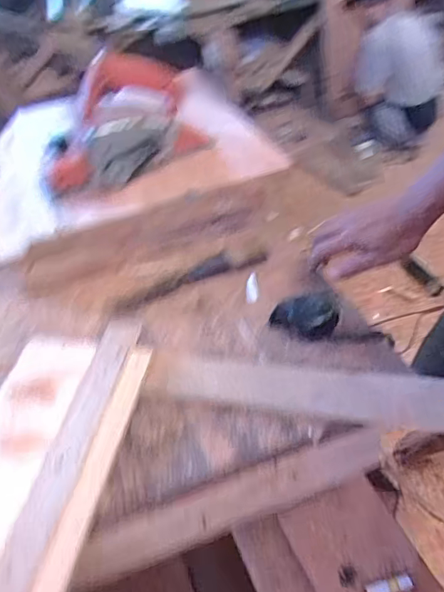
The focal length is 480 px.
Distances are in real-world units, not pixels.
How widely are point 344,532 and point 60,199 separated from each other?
1.981 feet

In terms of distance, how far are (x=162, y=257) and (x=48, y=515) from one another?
0.43 meters

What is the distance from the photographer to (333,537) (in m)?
0.56

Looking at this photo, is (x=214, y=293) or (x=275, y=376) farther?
(x=214, y=293)

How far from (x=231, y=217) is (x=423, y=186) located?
0.30 meters

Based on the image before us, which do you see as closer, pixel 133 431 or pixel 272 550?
pixel 133 431

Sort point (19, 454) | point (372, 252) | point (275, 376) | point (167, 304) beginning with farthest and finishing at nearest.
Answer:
point (167, 304) > point (372, 252) > point (275, 376) > point (19, 454)

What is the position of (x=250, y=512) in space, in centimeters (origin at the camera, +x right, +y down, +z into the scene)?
(3.1, 24.2, 52.6)

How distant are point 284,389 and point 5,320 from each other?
0.40m

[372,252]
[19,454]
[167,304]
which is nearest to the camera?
[19,454]

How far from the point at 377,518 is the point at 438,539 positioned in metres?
0.87

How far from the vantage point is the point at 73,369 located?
0.55 meters

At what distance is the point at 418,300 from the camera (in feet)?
6.48

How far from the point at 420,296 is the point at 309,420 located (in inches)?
65.55

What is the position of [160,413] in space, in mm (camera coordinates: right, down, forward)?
(-67, 128, 511)

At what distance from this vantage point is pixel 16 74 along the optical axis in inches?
90.66

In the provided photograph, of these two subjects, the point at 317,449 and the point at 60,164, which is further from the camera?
the point at 60,164

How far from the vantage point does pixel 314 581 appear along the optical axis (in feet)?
1.73

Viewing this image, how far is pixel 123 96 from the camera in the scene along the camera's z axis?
29.09 inches

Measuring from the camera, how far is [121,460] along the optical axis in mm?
476

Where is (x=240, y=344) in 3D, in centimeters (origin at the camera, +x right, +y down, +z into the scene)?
(2.2, 6.0, 58.3)

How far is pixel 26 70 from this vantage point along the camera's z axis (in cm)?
237.7

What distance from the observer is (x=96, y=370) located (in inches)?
21.42
